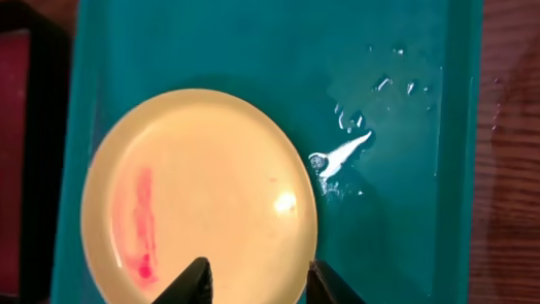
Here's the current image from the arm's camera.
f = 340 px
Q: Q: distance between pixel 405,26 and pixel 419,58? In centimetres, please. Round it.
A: about 2 centimetres
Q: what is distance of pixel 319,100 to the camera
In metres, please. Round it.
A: about 0.23 metres
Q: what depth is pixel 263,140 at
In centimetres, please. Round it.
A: about 24 centimetres
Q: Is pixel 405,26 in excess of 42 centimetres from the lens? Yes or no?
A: no
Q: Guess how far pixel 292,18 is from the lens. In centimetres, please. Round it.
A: about 24 centimetres
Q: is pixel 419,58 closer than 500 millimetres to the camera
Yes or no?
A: yes
